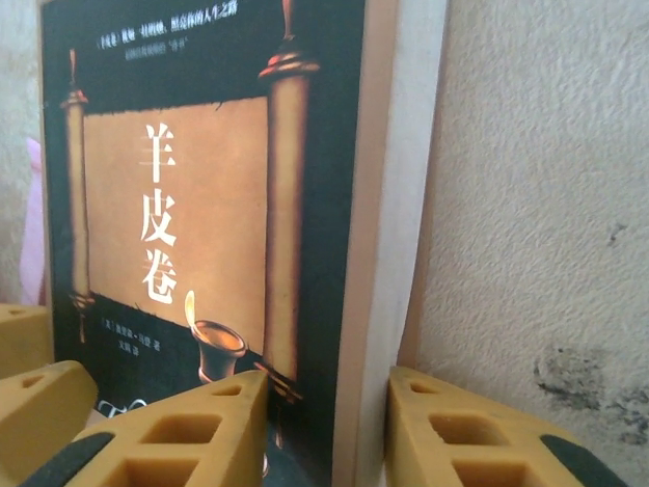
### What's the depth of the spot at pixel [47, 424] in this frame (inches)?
4.8 in.

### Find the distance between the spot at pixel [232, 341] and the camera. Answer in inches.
3.8 in.

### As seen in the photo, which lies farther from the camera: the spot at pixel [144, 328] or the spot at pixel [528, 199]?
The spot at pixel [144, 328].

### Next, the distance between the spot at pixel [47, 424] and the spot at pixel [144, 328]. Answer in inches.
1.7 in.

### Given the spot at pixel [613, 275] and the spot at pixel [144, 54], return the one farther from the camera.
The spot at pixel [144, 54].

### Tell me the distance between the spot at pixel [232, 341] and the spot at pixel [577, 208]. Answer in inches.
3.1 in.

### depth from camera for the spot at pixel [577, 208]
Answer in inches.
2.8 in.

